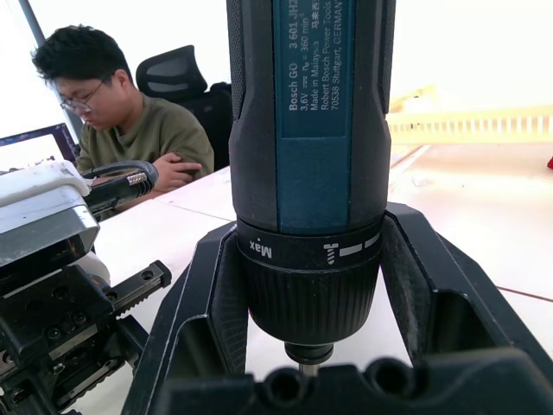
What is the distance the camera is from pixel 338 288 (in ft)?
0.253

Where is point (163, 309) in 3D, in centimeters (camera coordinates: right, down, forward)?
(-2.2, 2.0, 6.4)

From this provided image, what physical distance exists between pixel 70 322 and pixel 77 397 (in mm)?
47

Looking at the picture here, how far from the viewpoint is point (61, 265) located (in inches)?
5.24

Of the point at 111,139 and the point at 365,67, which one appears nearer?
the point at 365,67

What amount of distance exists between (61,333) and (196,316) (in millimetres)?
101

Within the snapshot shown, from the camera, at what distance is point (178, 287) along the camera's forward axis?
6.9cm

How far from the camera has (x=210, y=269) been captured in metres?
0.071

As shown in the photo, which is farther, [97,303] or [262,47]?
[97,303]

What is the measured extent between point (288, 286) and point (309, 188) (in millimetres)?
24

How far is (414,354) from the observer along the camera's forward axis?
0.225ft

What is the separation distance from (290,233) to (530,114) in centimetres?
35.9

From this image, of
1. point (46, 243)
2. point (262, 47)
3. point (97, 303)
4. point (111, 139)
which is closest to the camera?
point (262, 47)

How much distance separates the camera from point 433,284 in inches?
2.39

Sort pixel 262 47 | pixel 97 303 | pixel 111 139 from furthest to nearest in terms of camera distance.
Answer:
pixel 111 139 > pixel 97 303 > pixel 262 47

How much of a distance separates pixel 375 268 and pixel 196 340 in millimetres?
45

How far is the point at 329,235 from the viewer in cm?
7.2

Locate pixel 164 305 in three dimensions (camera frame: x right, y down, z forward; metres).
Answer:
(-0.022, 0.020, 0.065)

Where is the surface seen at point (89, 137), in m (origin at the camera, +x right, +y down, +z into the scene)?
(-0.545, -0.193, 0.961)

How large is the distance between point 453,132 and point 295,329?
1.283 ft

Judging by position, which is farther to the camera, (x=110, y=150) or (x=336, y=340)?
(x=110, y=150)

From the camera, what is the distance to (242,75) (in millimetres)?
68

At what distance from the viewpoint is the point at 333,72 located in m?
0.063
